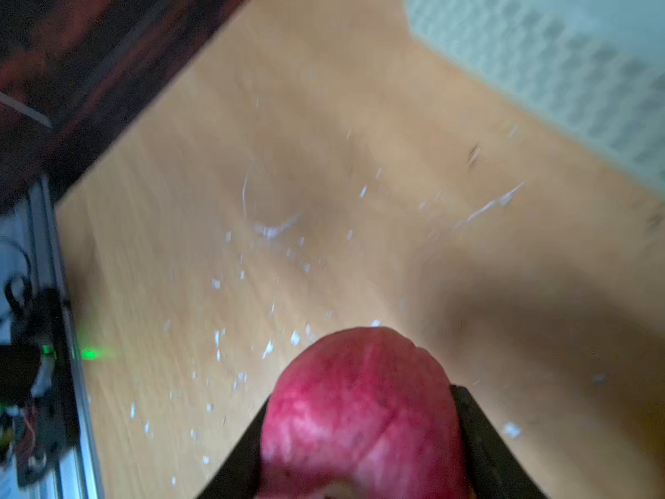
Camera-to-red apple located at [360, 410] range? 6.4 centimeters
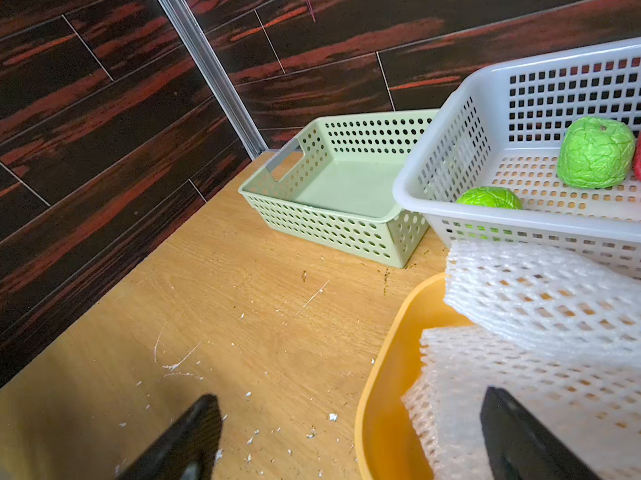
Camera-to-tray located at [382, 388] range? 21.9 centimeters
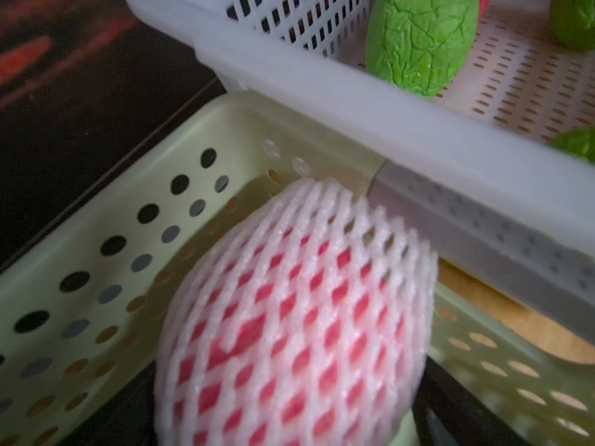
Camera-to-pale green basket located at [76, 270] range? 7.4 centimeters
